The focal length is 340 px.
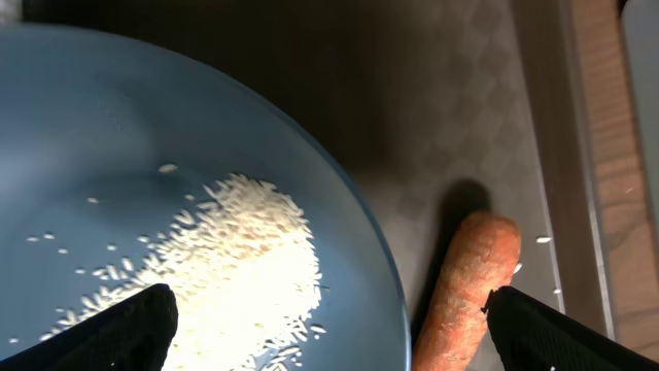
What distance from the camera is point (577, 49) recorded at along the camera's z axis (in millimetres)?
149

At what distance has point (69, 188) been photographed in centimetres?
13.4

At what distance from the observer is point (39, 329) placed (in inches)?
5.48

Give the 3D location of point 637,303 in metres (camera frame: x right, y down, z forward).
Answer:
(0.159, 0.061, 0.172)

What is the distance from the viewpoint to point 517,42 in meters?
0.146

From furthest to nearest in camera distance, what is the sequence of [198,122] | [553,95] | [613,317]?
[613,317], [553,95], [198,122]

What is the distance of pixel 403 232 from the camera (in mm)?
152

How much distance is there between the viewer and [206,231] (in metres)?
0.141

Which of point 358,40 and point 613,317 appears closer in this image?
point 358,40

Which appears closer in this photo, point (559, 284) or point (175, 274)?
point (175, 274)

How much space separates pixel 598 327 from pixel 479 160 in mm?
109

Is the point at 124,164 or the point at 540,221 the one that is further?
the point at 540,221

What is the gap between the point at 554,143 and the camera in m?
0.154

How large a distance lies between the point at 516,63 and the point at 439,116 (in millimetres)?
42

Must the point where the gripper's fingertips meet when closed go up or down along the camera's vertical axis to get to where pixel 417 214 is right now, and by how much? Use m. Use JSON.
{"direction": "up", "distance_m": 0.021}

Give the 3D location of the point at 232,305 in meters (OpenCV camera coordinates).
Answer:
(-0.043, 0.052, 0.146)

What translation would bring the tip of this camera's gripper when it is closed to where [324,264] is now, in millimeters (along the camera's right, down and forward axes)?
(-2, 1, 53)

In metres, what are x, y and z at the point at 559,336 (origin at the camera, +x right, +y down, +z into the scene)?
(0.045, 0.030, 0.066)

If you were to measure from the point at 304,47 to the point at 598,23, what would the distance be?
13.3cm

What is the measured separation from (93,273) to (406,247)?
5.32 inches

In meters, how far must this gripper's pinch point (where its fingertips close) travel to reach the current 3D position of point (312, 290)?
0.056

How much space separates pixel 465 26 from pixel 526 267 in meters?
0.116

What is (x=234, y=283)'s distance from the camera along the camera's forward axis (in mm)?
145

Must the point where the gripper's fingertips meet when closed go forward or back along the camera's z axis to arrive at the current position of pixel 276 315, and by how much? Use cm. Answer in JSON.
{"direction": "forward", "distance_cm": 5.4}

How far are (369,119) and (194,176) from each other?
0.077 m

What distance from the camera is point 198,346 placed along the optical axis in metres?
0.147

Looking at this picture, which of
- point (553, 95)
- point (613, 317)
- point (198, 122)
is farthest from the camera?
point (613, 317)
